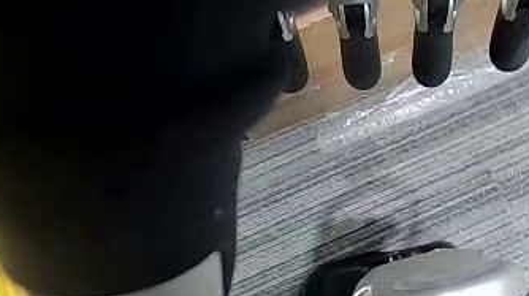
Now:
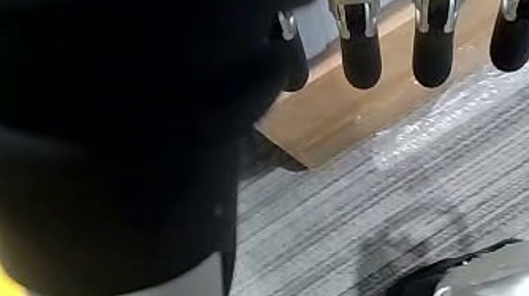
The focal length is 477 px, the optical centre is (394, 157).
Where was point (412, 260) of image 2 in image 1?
[340, 248]
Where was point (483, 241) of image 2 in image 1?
[413, 239]
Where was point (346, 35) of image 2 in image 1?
on the gripper
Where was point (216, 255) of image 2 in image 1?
on the gripper
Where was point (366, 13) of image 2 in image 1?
on the gripper
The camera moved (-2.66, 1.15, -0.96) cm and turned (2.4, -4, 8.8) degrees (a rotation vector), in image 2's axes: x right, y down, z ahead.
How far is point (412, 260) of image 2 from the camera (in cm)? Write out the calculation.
Match in image 1: (340, 248)
Lens distortion: small
With the camera's turn undone = (340, 248) rotated by (-2.4, 4, -8.8) degrees = (389, 273)
Shift in x = 389 - 412 = -23 px
Pixels from centre = 389 - 394 = -5 px
Depth = (focal length × move right - pixels from centre × move ahead) / shift = (477 × (-2.66) - (-5) × (-0.96)) / (-23) = (-1268.82 - 4.8) / (-23) = -1273.62 / (-23) = 55.4 cm
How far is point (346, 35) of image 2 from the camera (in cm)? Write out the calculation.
Match in image 1: it moves with the camera, so can't triangulate
Depth ≈ 15.7 cm
